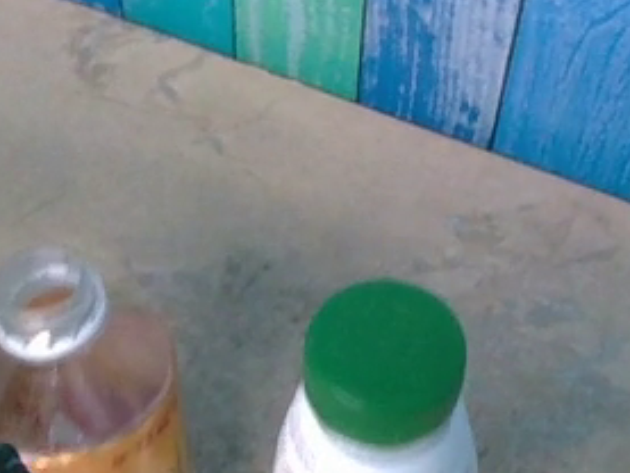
### Compare the depth of the surface at x=146, y=126 and the green cap near x=385, y=360; which is closer to the camera?
Pretty sure it's the green cap near x=385, y=360.

### Is the surface at x=519, y=110 nearer than 1 m to the camera or not? Reply YES or NO.
YES

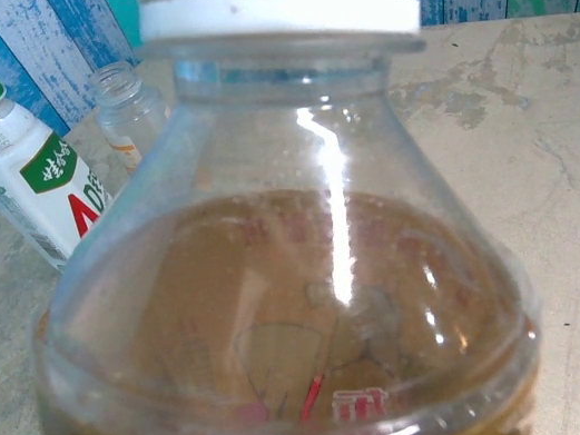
### Compare the depth of the surface at x=528, y=140 and the surface at x=3, y=175; which is closer to the camera?
Pretty sure it's the surface at x=3, y=175.

### Is the surface at x=137, y=68 nearer than 1 m to the camera or not? Reply YES or NO.
YES

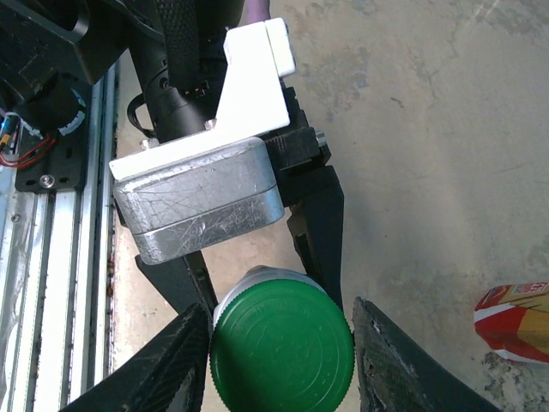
### Compare the depth of the surface at x=371, y=26 and the surface at x=244, y=28; which is closer to the camera?
Pretty sure it's the surface at x=244, y=28.

### Is the dark green cap near x=282, y=348 nearer than 0.2 m to the camera or not? Reply YES or NO.
YES

